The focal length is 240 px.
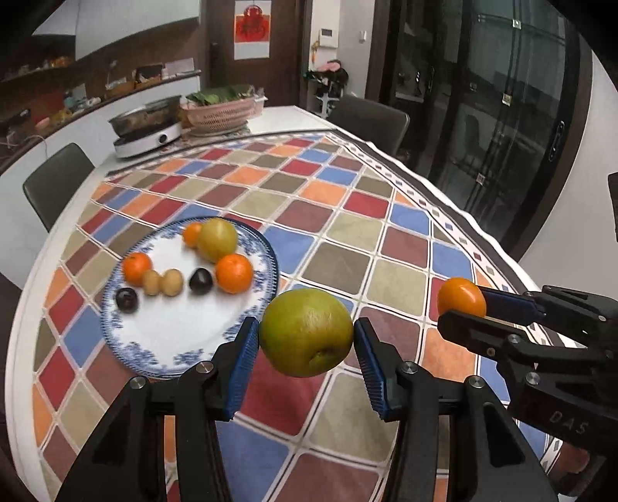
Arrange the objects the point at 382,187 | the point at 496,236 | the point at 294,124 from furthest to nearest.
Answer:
the point at 496,236
the point at 294,124
the point at 382,187

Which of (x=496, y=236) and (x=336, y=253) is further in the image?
(x=496, y=236)

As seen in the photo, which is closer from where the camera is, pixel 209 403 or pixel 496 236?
pixel 209 403

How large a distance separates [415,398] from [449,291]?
0.287 ft

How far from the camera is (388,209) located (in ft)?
1.199

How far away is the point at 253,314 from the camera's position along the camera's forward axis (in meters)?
0.211

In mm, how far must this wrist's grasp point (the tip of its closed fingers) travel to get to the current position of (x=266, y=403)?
93

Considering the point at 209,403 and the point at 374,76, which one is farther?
the point at 374,76

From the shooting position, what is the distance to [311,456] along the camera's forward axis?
0.451 feet

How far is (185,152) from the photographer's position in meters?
0.530

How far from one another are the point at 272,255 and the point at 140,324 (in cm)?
16.6

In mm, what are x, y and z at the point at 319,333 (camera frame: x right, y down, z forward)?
(6, 32, 104)

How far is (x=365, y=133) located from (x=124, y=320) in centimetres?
77.0

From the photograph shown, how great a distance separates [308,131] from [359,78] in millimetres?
1462

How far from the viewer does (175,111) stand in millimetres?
551

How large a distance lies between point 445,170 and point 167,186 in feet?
4.819

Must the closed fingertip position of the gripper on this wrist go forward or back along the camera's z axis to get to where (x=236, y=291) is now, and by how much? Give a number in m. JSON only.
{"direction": "forward", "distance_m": 0.094}

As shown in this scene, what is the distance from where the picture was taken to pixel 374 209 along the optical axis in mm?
363

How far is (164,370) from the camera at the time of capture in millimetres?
164

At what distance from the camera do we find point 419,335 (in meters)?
0.215

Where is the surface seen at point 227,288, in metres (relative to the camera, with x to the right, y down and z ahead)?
(-0.076, 0.025, 0.220)

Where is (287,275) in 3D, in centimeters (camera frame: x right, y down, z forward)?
(-2.1, 1.4, 26.1)

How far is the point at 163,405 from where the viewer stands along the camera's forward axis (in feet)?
0.199

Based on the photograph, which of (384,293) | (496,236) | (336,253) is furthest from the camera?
(496,236)

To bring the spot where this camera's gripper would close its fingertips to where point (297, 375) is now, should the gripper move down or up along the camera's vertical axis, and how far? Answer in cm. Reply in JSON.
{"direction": "down", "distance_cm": 2.4}

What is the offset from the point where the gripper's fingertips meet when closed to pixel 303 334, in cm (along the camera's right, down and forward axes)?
(-0.1, -0.3, -2.8)

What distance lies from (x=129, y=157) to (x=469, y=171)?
1.595m
